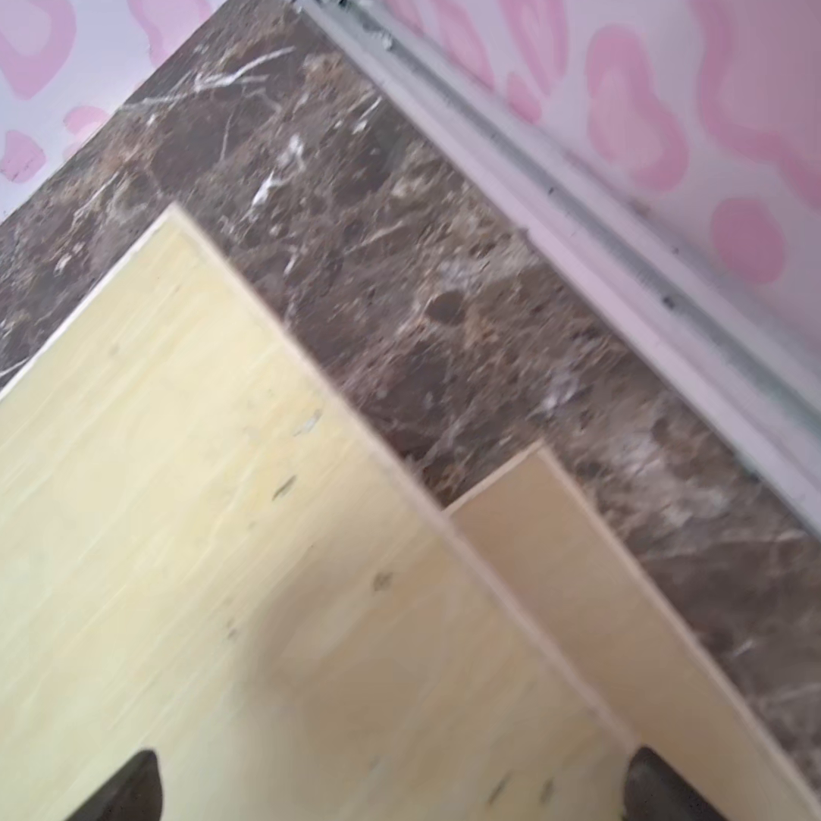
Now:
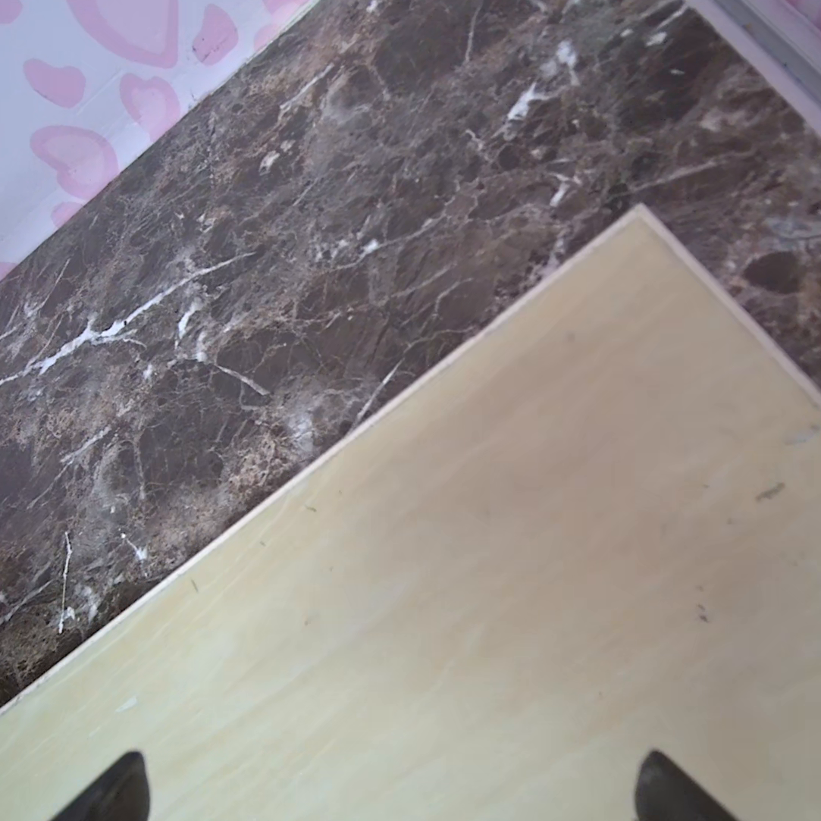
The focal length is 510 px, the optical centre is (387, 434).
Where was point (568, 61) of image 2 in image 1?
[297, 151]
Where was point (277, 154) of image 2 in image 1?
[70, 256]
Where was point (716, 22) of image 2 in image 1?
[407, 108]
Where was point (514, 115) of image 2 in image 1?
[257, 200]
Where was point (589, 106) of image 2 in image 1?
[312, 186]
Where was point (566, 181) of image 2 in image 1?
[296, 252]
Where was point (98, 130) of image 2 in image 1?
out of view
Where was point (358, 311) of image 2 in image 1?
hidden
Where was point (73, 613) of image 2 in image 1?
out of view
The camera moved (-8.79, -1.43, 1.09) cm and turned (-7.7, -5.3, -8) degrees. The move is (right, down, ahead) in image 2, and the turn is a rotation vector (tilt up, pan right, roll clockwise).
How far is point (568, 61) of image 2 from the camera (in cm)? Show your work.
Same point in image 1: (297, 151)
Lens distortion: small, but non-square pixels can throw off triangulation
Depth by eye ≈ 24.4 cm
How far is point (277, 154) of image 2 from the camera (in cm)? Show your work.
Same point in image 1: (70, 256)
Lens distortion: small, but non-square pixels can throw off triangulation
Depth by eye ≈ 32.1 cm
